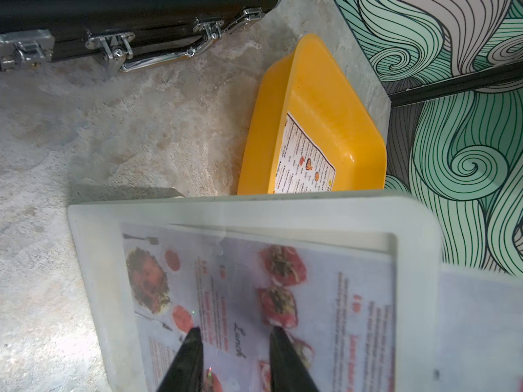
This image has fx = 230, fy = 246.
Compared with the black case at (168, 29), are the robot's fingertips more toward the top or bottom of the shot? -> The robot's fingertips are nearer the bottom of the shot than the black case at (168, 29).
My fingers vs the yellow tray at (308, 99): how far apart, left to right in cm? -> 12 cm right, roughly.
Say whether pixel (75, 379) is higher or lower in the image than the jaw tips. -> In the image, pixel (75, 379) appears lower than the jaw tips.
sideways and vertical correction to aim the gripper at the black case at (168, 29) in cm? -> 5 cm left and 13 cm up in the gripper's frame.
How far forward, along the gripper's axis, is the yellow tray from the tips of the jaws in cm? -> 35 cm or so.
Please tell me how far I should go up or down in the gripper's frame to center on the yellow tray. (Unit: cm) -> About 7 cm up.
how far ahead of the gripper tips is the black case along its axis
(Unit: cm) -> 17 cm along the approach axis.
